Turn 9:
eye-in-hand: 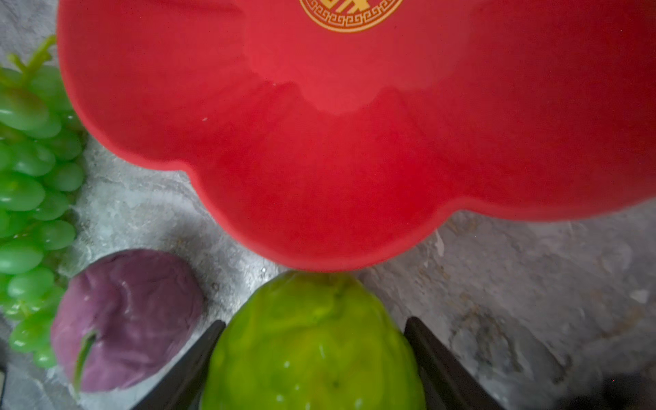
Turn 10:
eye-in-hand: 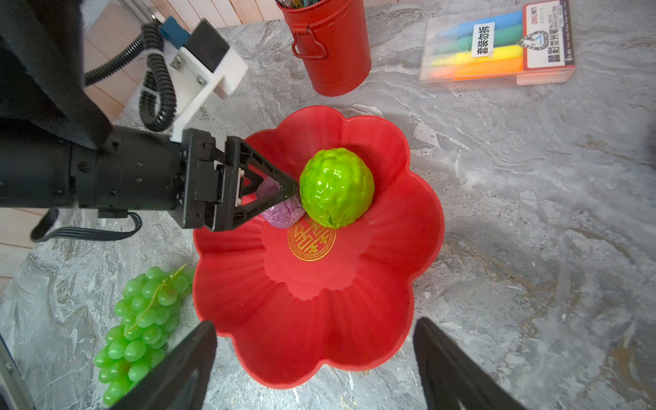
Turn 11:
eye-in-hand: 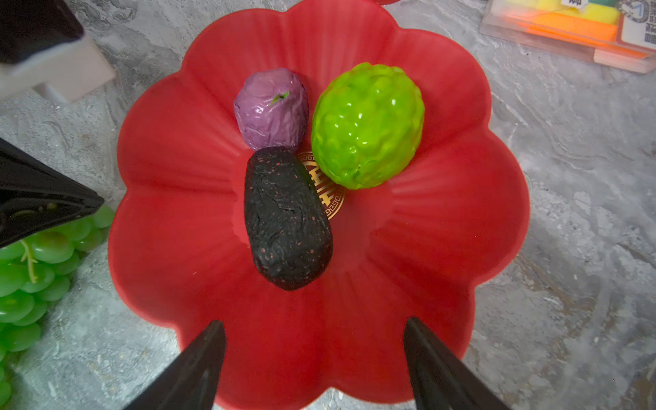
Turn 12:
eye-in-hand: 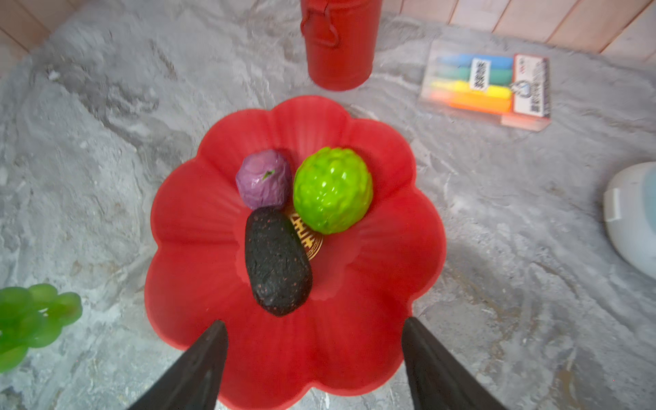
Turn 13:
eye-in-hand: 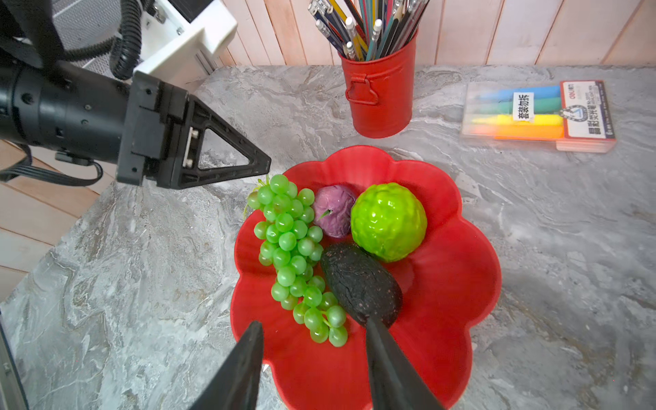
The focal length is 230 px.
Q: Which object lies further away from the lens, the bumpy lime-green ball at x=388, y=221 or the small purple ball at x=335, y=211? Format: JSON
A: {"estimate": "small purple ball"}
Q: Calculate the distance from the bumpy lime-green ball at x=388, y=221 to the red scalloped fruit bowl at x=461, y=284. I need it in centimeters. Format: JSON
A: {"estimate_cm": 7.8}
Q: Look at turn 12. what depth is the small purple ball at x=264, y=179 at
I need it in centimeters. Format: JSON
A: {"estimate_cm": 20.8}
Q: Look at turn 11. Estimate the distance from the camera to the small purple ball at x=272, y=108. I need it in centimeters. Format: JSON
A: {"estimate_cm": 14.9}
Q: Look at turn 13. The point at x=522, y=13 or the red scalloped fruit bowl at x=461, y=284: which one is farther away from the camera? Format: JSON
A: {"estimate": "point at x=522, y=13"}
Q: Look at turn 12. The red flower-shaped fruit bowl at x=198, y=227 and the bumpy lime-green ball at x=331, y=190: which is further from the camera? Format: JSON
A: {"estimate": "red flower-shaped fruit bowl"}
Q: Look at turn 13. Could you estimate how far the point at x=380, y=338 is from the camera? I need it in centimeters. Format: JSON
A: {"estimate_cm": 8.1}
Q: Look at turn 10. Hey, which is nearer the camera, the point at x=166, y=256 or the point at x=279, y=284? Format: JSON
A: {"estimate": "point at x=279, y=284"}
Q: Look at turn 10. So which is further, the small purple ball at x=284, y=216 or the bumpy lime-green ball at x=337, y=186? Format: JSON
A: {"estimate": "small purple ball"}
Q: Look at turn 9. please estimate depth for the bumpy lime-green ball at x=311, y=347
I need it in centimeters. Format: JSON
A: {"estimate_cm": 6.3}
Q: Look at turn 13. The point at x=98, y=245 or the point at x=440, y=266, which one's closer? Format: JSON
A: {"estimate": "point at x=440, y=266"}
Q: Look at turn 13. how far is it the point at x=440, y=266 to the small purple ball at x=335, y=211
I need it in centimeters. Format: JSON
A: {"estimate_cm": 11.4}
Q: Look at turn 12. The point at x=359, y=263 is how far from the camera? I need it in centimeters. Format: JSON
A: {"estimate_cm": 22.2}
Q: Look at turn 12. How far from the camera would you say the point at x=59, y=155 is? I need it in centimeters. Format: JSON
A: {"estimate_cm": 31.8}
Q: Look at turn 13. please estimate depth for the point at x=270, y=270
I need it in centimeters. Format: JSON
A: {"estimate_cm": 27.4}
